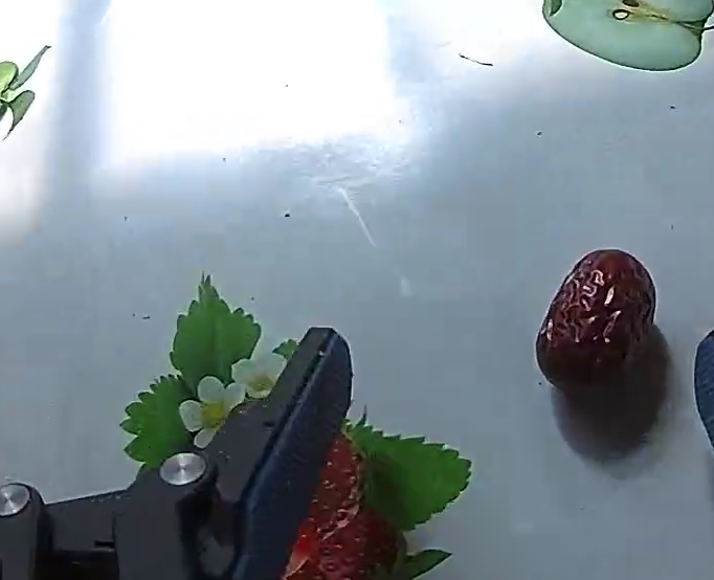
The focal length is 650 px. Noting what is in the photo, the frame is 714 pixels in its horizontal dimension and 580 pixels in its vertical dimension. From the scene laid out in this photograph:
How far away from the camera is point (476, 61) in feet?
0.587

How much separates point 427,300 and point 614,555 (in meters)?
0.070

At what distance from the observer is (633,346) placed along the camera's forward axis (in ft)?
0.404

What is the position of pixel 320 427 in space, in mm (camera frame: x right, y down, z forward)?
(-7, 23, 107)

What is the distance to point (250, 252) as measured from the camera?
165 millimetres

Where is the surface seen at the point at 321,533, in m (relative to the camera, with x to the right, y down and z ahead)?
(-0.010, 0.052, 0.131)

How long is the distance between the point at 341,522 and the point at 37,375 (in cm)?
9.4

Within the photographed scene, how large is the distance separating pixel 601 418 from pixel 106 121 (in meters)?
0.175

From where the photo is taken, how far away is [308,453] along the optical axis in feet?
0.329

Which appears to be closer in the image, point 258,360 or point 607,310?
point 607,310

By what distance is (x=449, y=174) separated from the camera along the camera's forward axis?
16.3cm

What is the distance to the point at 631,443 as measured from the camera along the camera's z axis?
124 millimetres

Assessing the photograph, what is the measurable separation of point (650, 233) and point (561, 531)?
0.074 metres

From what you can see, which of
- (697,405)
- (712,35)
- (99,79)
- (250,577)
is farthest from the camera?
(99,79)

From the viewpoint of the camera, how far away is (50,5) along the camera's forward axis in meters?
0.251

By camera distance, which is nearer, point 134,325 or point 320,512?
point 320,512

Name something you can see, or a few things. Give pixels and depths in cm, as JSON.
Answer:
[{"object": "dried red jujube", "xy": [596, 317], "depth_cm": 12.0}]

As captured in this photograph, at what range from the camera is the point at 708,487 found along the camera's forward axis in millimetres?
115
